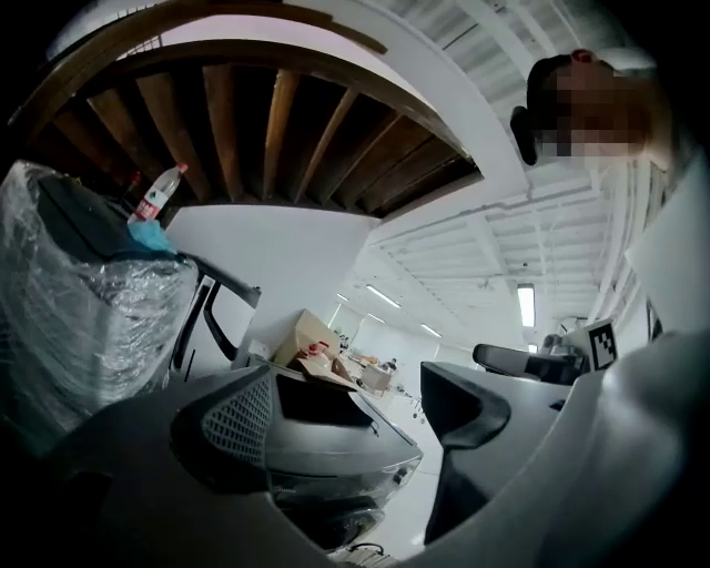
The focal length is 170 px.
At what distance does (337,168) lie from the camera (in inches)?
41.97

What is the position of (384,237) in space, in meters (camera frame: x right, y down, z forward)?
(0.413, -0.595, 2.135)

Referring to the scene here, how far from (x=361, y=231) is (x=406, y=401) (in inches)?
125.52

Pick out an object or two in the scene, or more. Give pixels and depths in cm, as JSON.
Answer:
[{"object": "machine", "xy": [334, 427], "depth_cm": 42.0}]

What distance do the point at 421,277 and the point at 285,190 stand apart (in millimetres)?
2702

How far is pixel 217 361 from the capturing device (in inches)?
31.02

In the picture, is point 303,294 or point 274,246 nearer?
point 274,246

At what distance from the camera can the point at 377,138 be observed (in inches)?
29.30

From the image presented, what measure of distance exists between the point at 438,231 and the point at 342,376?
1898 millimetres

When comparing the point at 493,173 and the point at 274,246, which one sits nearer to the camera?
the point at 493,173

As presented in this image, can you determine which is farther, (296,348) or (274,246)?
(274,246)

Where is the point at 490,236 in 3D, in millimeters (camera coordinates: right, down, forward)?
(1434, -482, 1417)

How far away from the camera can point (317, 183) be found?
1298 millimetres

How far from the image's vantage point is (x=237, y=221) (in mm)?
1273

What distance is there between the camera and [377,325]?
22.852 feet

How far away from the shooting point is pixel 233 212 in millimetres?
1245

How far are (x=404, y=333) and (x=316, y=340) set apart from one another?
5631 millimetres

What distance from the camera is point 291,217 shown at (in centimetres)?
149.7
